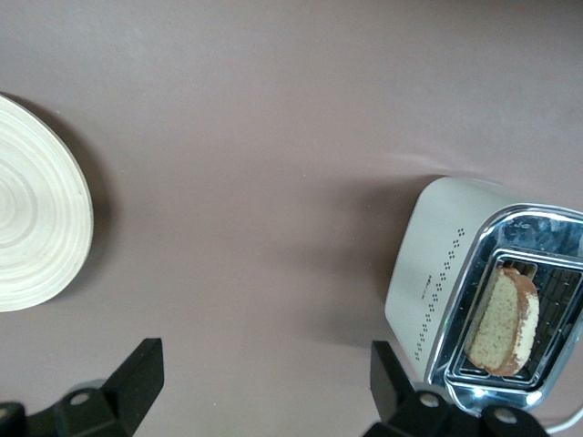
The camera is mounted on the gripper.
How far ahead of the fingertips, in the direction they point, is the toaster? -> 8 inches
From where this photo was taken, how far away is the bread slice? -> 13 inches
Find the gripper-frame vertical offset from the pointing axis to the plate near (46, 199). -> Up: 2 inches
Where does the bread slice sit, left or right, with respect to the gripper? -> Right
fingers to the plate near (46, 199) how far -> 18 inches
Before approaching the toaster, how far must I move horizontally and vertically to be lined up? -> Right: 8 inches / up: 1 inch
